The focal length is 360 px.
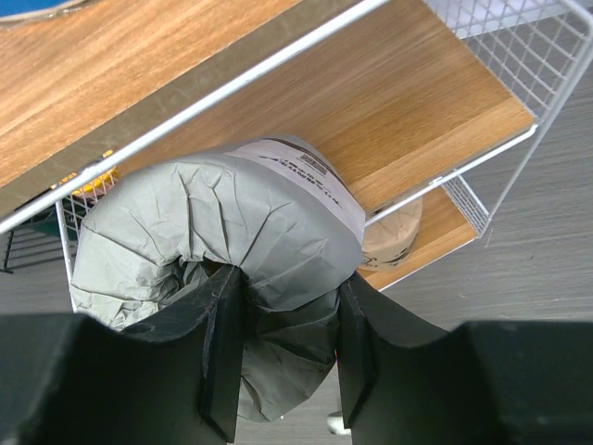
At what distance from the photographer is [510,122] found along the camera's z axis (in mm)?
228

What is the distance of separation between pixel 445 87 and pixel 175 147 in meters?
0.21

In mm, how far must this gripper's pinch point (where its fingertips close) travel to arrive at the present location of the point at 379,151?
133

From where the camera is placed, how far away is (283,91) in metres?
0.29

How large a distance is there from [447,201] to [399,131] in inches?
9.84

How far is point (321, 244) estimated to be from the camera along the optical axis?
0.372 feet

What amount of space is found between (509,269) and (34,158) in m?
0.47

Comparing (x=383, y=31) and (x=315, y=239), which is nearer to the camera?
(x=315, y=239)

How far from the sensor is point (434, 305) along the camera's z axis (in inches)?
17.29

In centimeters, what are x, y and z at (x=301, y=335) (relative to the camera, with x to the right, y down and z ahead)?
(0.1, 3.8, 12.0)

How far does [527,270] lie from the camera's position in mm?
422

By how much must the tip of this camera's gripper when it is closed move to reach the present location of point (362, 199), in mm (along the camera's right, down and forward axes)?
(46, -33, 93)

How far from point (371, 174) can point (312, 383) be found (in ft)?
0.51

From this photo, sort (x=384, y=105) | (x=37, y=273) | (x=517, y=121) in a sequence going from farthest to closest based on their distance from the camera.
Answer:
(x=37, y=273) > (x=384, y=105) > (x=517, y=121)

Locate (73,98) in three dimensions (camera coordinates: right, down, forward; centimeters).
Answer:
(-6.3, -3.4, 10.0)

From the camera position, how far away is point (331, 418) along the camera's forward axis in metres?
0.38

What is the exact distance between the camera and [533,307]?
40.9 cm

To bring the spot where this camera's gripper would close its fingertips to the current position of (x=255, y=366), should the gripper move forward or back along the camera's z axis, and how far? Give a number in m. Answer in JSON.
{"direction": "back", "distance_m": 0.025}

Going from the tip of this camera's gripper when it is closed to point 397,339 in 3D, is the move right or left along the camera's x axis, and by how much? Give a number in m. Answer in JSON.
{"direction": "right", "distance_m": 0.021}

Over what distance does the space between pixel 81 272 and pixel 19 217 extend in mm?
31

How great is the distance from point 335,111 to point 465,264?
11.16 inches

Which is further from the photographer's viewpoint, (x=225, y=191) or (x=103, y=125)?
(x=225, y=191)

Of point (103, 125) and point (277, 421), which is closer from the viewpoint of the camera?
point (103, 125)

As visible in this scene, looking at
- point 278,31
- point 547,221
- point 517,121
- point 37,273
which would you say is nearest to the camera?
point 278,31

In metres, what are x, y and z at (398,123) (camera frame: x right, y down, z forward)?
(0.070, -0.068, 0.250)

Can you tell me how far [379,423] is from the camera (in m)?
0.07

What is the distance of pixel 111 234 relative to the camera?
12.6cm
